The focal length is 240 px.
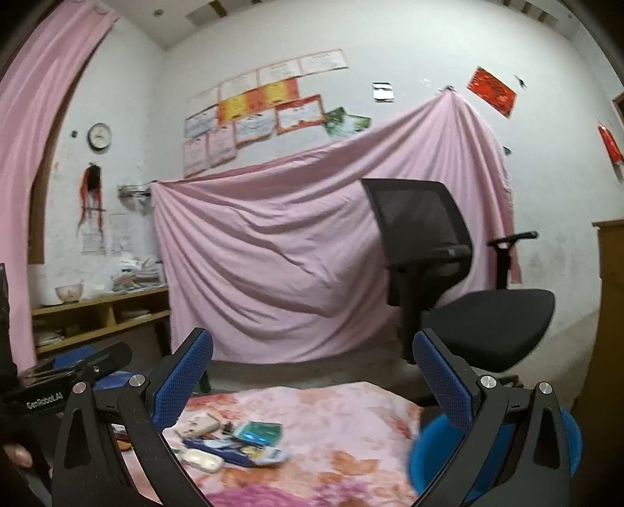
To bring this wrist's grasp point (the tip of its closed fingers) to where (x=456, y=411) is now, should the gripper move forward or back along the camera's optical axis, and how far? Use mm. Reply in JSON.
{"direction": "back", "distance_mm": 71}

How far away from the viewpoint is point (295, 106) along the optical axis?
3.778 ft

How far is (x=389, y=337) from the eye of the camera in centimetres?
103.8

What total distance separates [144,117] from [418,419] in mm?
2349

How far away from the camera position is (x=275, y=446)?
0.255 meters

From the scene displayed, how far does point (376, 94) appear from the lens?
105.7 centimetres

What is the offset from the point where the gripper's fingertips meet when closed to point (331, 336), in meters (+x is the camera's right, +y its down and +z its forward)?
(0.100, 0.321, 0.950)

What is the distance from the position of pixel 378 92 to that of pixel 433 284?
3.467ft

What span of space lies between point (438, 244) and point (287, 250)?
2.183ft

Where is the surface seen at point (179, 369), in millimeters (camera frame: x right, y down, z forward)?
(-47, 40, 71)

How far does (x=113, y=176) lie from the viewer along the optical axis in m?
1.107

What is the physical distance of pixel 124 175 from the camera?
120.6cm

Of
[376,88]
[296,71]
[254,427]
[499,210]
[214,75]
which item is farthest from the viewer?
[214,75]

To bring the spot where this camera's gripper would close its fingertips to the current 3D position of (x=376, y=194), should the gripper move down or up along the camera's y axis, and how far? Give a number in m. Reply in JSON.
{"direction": "up", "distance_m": 0.253}

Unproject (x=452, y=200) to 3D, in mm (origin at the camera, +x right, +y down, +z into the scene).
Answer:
(592, -247, 848)

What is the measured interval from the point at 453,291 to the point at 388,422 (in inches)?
35.46

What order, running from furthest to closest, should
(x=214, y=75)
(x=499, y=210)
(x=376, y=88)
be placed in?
(x=214, y=75) → (x=376, y=88) → (x=499, y=210)

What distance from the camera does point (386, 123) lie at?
3.311 ft

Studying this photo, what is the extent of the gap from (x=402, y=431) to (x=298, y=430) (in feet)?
0.519

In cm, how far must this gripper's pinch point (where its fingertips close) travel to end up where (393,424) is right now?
28.1

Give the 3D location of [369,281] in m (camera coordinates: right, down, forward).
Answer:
(0.265, 0.096, 1.045)

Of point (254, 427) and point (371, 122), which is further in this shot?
point (371, 122)

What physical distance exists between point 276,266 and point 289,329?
0.309m

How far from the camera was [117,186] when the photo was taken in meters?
1.150

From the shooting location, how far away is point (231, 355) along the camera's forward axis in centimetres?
113.9

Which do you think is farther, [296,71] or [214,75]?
[214,75]

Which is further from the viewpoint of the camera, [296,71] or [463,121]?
[296,71]
